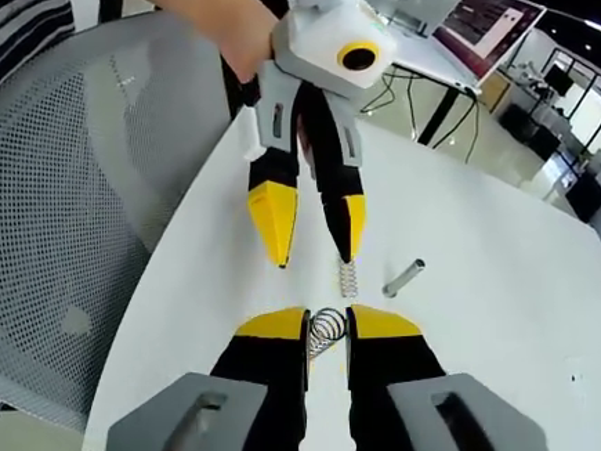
The camera is separated from the point at (x=290, y=121) by 18.5 centimeters.
The point at (x=107, y=269) is at a depth of 21.6 centimeters.
Of the point at (x=170, y=54) and the point at (x=460, y=302), the more distant from the viewpoint is the point at (x=460, y=302).
The range from the camera to the point at (x=567, y=176) is 349.2 centimeters.
